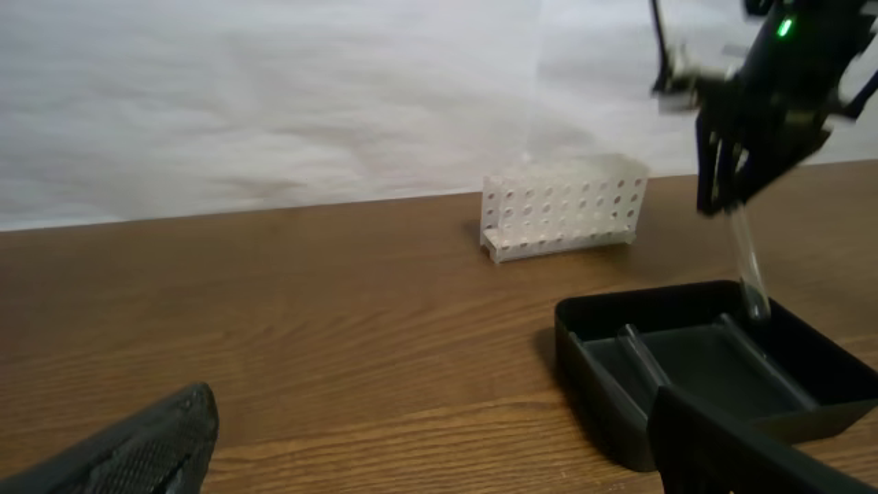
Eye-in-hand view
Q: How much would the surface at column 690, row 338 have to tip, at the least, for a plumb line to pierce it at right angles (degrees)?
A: 2°
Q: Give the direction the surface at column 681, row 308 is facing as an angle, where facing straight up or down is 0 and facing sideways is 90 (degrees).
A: 81°
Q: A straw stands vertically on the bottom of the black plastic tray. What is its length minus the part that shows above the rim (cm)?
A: 3.8cm
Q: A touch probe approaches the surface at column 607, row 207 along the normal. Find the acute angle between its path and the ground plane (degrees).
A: 0°
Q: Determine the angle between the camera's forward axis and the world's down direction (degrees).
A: 61°
